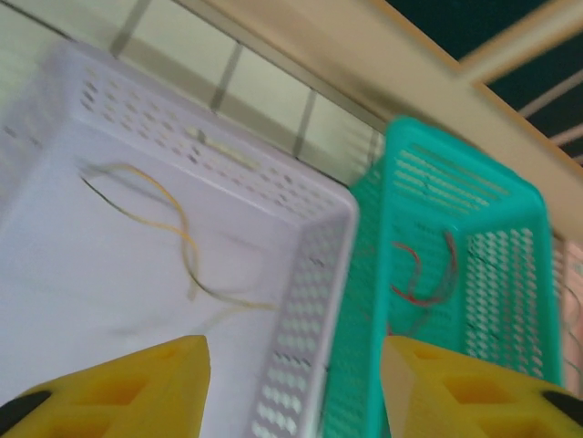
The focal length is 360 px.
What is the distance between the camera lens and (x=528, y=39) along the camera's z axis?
0.353 m

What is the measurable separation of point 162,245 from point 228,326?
9.2 centimetres

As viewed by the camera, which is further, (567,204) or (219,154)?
(567,204)

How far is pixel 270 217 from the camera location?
363 millimetres

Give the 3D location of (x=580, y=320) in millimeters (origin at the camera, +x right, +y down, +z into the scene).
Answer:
(482, 165, 591)

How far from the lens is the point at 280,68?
0.416 m

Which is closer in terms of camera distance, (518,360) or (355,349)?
(355,349)

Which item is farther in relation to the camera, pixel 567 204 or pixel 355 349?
pixel 567 204

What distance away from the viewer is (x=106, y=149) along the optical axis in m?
0.302

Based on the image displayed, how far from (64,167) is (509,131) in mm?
507

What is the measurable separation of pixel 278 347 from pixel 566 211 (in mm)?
556

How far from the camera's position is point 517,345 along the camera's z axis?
1.337 ft

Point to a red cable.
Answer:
(414,299)

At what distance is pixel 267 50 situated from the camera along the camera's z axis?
410mm

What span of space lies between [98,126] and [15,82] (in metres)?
0.065

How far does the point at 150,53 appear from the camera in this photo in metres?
0.338

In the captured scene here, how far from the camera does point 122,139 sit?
12.17 inches

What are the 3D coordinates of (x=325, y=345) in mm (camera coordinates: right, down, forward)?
(28, 95, 276)
